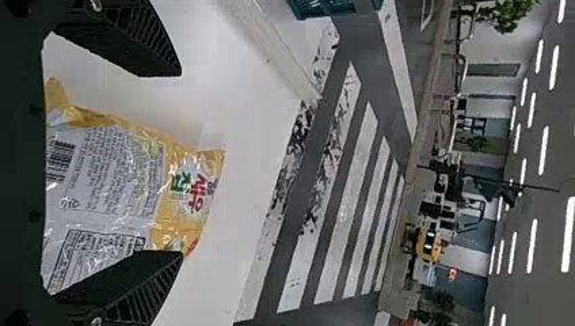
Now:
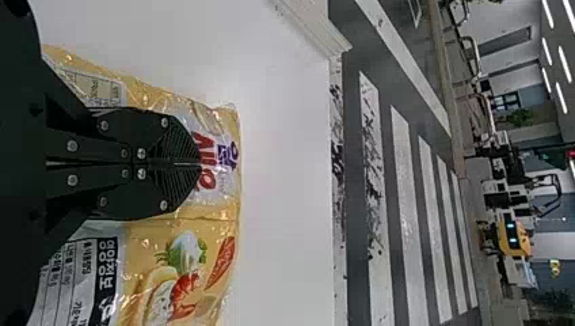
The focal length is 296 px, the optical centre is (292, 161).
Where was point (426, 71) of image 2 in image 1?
[414, 75]
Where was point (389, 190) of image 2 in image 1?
[339, 180]
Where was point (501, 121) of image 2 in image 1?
[461, 141]
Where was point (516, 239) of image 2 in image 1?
[430, 246]
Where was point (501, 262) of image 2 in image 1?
[412, 261]
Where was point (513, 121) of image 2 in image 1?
[471, 145]
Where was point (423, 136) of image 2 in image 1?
[388, 137]
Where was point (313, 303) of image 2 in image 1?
[227, 287]
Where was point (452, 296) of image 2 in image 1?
[360, 279]
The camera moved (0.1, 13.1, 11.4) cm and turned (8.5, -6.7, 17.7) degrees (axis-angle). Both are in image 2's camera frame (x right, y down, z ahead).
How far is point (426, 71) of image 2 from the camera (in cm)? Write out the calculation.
Match in image 1: (414, 75)
Lens distortion: small
Without the rotation = (414, 75) rotated by (-8.5, 6.7, -17.7) degrees = (424, 79)
Disparity in y = 79 − 71 = 8 px, too small to triangulate
Estimated depth ≈ 511.9 cm
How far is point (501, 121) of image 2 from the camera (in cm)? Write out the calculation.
Match in image 1: (461, 141)
Lens distortion: small
Without the rotation = (461, 141) rotated by (-8.5, 6.7, -17.7) degrees = (499, 125)
Disparity in y = 125 − 121 = 4 px, too small to triangulate
Estimated depth ≈ 1214.1 cm
